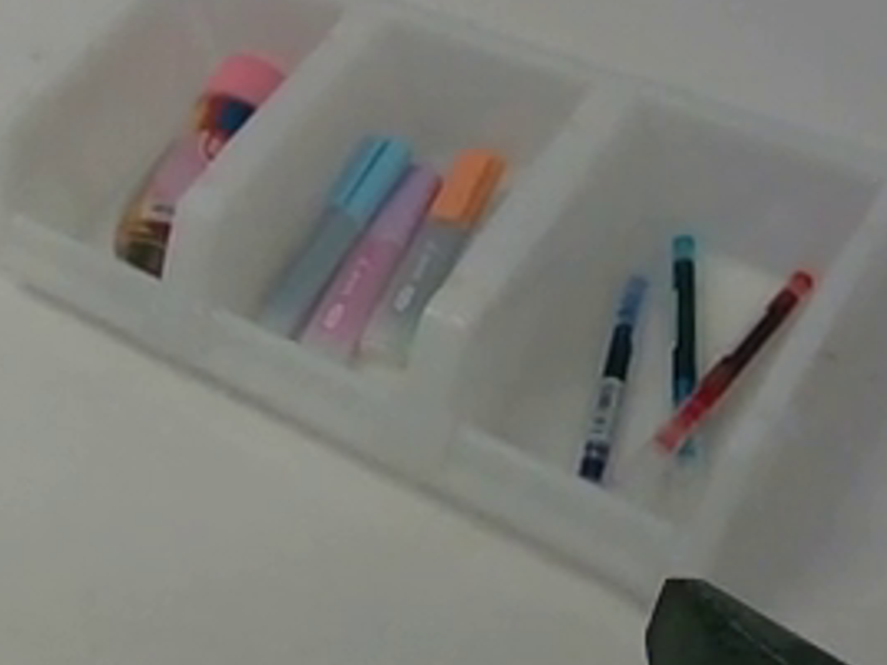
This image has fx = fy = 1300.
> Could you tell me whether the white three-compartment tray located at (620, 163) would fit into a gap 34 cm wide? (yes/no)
Yes
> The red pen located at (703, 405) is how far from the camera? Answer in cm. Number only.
51.5
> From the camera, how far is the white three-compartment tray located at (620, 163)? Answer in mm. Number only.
521
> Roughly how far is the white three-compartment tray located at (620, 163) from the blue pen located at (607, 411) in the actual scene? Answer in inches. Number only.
3.9
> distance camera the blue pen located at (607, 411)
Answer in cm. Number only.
52.9
